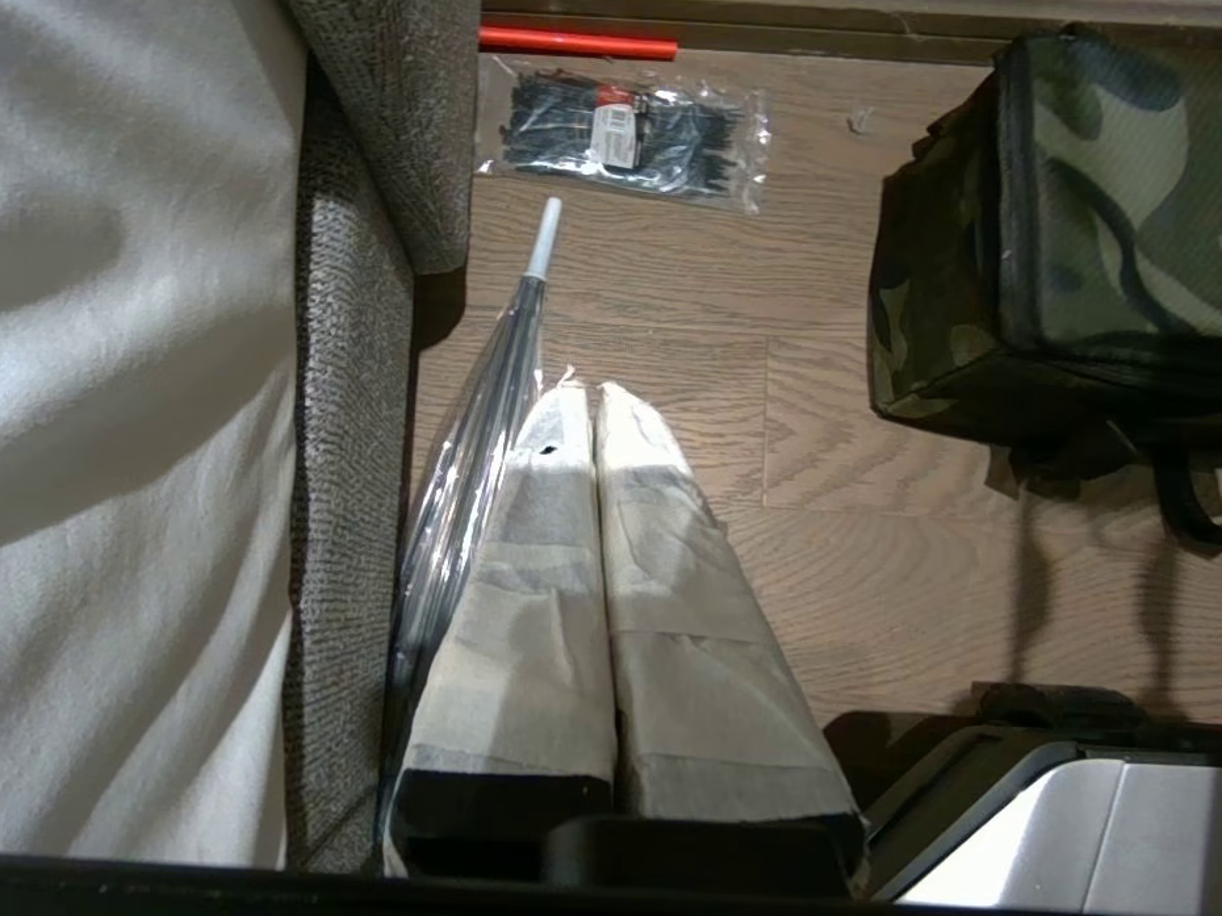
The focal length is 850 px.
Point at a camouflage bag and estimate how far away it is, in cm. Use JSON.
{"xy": [1112, 270], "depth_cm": 48.3}
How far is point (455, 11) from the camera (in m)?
0.38
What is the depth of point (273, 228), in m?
0.28
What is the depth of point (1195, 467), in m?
0.63
